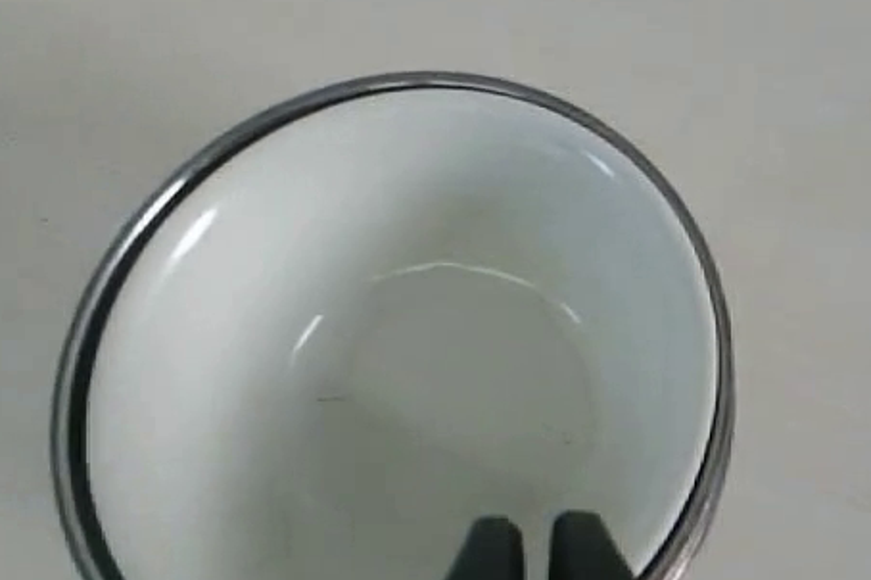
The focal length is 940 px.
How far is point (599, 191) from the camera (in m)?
0.20
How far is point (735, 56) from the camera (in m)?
0.31
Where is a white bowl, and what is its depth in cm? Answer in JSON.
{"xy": [417, 308], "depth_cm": 25.6}
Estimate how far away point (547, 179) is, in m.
0.21
